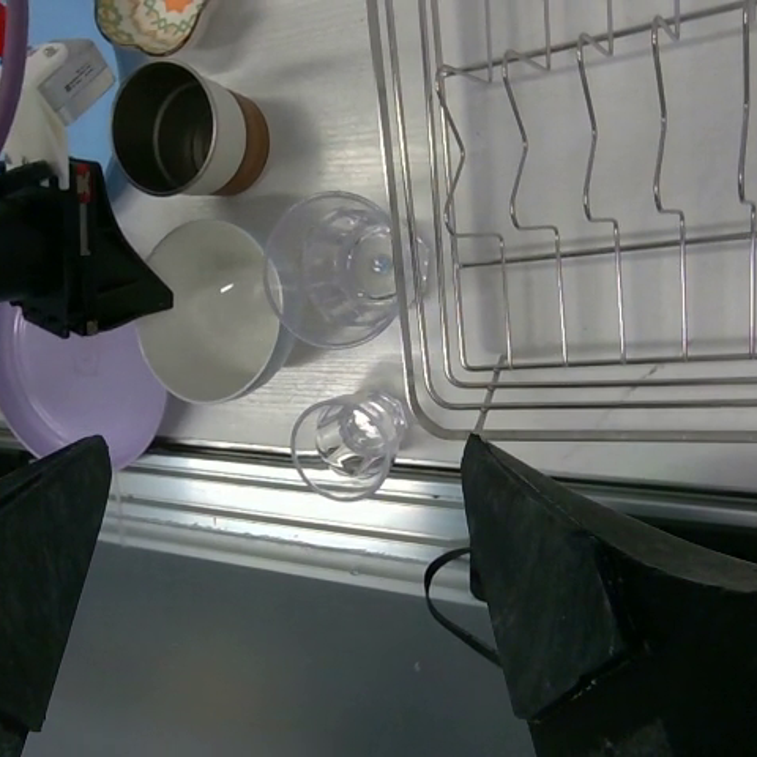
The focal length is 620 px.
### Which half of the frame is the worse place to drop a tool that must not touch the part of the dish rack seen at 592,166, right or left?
right

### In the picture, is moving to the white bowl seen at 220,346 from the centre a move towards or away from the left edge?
towards

